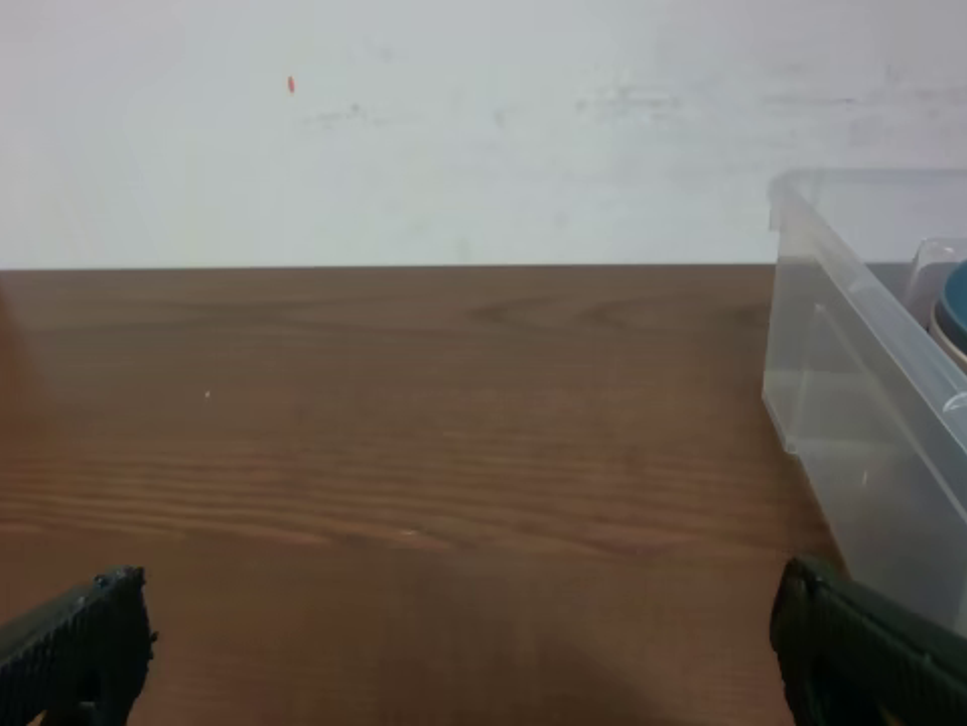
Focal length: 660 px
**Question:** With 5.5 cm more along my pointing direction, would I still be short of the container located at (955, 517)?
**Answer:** yes

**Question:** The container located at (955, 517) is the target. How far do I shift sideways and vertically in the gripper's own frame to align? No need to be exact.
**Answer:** It's 15 cm right and 5 cm down in the gripper's frame.

